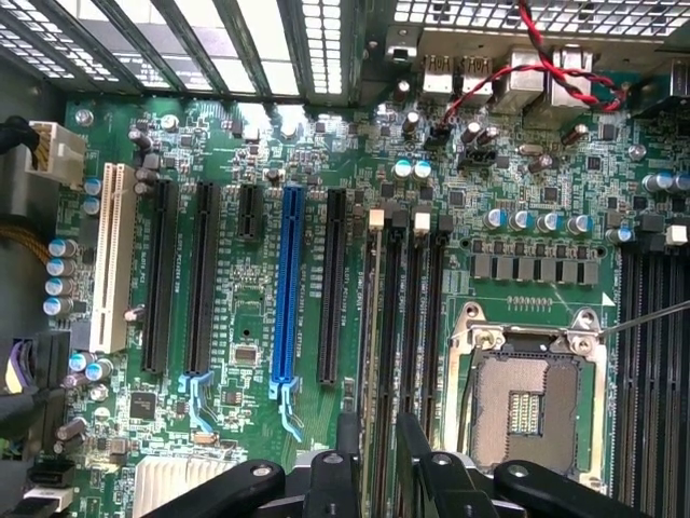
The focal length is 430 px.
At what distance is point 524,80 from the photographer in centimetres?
17.9

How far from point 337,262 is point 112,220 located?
105 millimetres

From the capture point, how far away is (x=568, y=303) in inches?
8.04

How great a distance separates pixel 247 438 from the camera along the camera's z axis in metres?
0.202

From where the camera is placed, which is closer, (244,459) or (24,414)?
(24,414)

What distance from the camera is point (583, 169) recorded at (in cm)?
20.7

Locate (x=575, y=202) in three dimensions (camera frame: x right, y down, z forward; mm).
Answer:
(113, -30, 206)

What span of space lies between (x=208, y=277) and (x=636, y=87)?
225 mm

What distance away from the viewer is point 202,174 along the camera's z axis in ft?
0.677

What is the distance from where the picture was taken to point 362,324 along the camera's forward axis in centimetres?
20.3

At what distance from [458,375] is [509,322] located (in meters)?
0.035

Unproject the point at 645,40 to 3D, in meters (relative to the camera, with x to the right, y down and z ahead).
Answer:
(0.124, -0.092, 0.173)

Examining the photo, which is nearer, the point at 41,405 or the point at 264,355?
the point at 41,405

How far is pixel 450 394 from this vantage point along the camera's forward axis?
202 millimetres

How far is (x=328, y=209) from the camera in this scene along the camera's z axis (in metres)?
0.198

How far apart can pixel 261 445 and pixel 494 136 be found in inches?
7.18

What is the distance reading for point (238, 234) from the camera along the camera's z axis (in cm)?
19.7

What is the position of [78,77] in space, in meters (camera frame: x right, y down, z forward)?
(-0.121, -0.085, 0.191)

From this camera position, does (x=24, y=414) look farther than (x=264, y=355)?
No

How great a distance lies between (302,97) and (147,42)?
7.0cm

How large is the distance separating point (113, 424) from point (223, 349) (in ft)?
0.210
